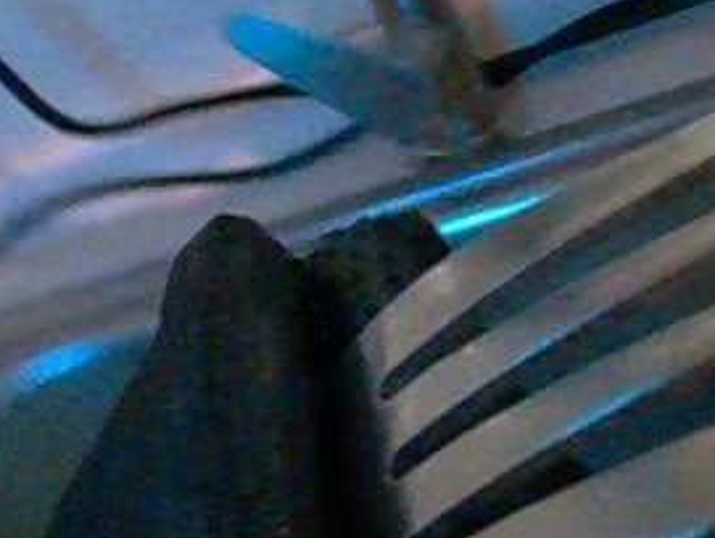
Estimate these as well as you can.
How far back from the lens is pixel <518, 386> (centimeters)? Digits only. 6.9
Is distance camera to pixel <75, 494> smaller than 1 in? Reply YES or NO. NO
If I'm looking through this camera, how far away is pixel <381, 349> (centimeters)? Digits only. 7.3
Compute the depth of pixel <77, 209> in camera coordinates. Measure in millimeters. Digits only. 454
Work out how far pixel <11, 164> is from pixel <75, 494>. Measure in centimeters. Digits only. 41.7
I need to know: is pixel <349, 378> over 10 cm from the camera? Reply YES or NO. NO
